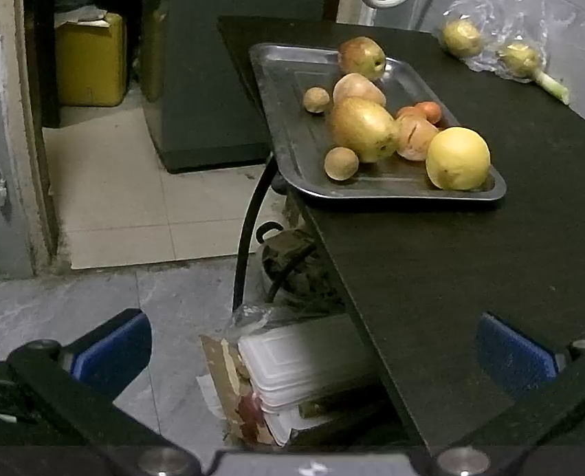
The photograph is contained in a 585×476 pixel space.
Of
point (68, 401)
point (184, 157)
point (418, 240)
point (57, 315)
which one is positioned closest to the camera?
point (68, 401)

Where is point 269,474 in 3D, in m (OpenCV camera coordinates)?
(-0.003, 0.029, 0.058)

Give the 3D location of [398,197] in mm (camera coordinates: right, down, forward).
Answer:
(84, -31, 398)

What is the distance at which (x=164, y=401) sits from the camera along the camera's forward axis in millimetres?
1061

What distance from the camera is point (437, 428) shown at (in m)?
0.259

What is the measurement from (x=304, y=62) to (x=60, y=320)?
2.998 feet

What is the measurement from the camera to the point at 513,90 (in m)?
0.672

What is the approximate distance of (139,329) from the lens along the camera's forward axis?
0.409ft

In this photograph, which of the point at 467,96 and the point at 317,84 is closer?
the point at 317,84

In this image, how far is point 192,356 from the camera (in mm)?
1162

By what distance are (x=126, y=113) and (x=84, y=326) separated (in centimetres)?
101.0

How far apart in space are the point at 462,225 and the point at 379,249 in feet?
0.288

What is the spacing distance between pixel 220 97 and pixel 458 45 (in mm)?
955

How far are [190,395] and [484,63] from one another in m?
0.889

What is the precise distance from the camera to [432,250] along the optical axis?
0.377 m

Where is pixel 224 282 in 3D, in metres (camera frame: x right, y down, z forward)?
(-0.181, 0.119, 1.347)

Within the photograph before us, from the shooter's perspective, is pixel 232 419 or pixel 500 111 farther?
pixel 232 419

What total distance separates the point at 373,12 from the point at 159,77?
2.469 feet

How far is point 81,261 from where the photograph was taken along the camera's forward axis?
130.7 cm

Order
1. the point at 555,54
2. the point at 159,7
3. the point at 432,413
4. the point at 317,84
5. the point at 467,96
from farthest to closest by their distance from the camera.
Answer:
the point at 159,7 > the point at 555,54 > the point at 467,96 > the point at 317,84 > the point at 432,413

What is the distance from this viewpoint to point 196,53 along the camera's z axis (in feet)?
4.583

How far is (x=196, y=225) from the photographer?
1.485 m

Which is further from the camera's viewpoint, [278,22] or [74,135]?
[74,135]
